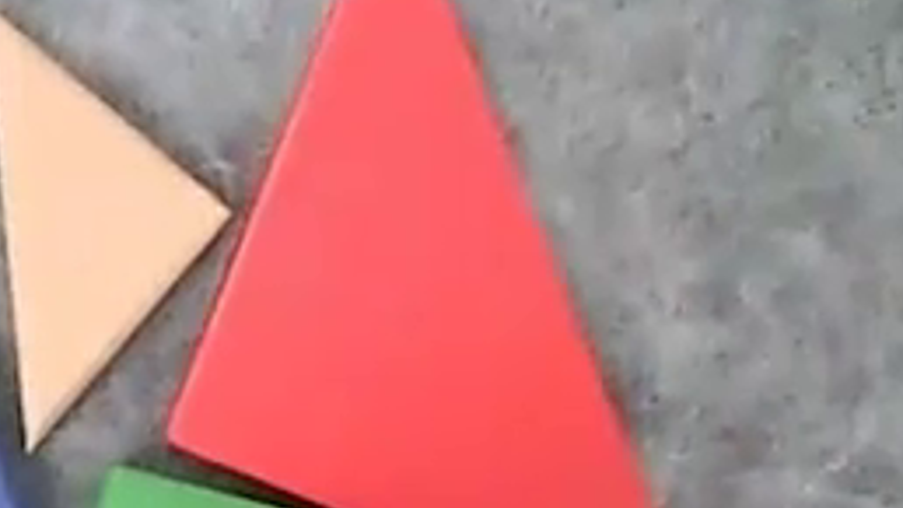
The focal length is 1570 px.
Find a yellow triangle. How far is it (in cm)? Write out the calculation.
Pixel: (106, 215)
Endpoints: (6, 229), (226, 207)
Size in the image = √((226 − 6)² + (229 − 207)²) = 221 px
True size ≈ 2.4 cm
Depth = focal length × true size / size in the image = 1570 × 2.4 / 221 = 17.0 cm
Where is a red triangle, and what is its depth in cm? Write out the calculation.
Pixel: (393, 369)
Endpoints: (171, 420), (557, 263)
Size in the image = √((557 − 171)² + (420 − 263)²) = 417 px
True size ≈ 4.8 cm
Depth = focal length × true size / size in the image = 1570 × 4.8 / 417 = 18.1 cm
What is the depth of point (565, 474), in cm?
18.2
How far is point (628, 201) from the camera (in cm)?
19.1
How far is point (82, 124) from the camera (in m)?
0.17
